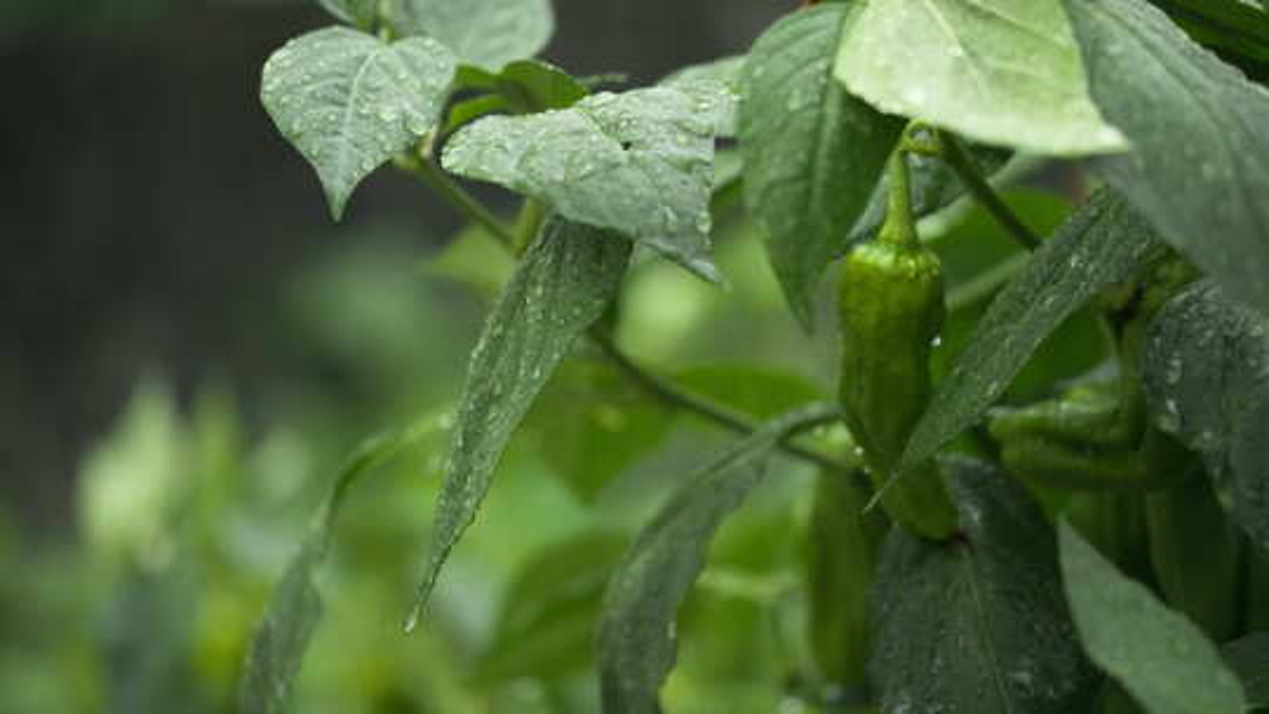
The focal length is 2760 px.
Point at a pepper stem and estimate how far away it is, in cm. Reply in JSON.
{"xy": [898, 205], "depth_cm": 57.1}
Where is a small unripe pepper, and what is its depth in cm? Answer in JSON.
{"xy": [891, 360], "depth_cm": 58.0}
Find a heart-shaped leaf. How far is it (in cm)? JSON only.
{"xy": [356, 102], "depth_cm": 56.8}
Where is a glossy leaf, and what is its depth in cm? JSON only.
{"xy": [518, 365], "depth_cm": 55.5}
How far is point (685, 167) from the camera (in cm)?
52.7
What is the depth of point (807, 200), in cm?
51.7
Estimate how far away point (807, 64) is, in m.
0.538
